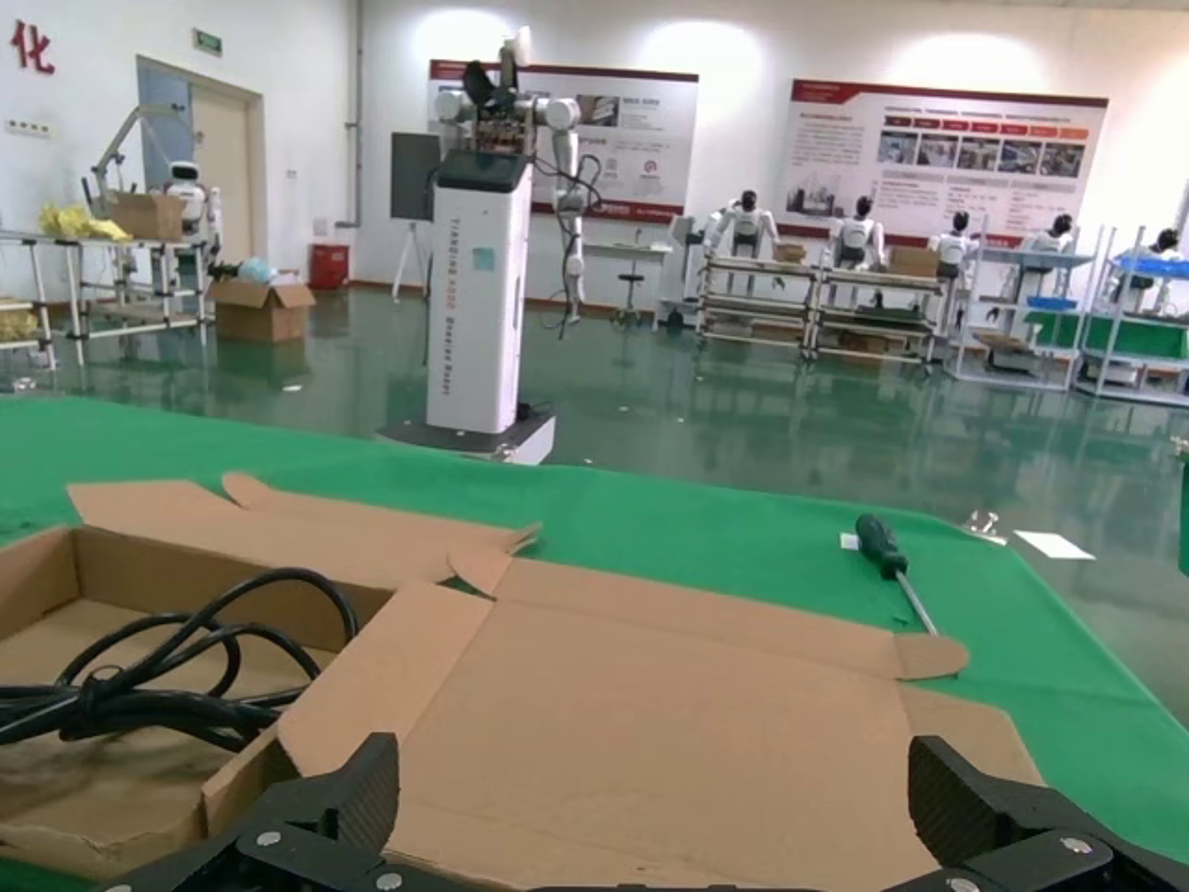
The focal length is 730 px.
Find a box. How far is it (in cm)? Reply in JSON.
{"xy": [270, 314], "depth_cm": 509.1}
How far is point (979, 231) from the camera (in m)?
5.986
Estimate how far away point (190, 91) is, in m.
5.555
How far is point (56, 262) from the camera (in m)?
4.410
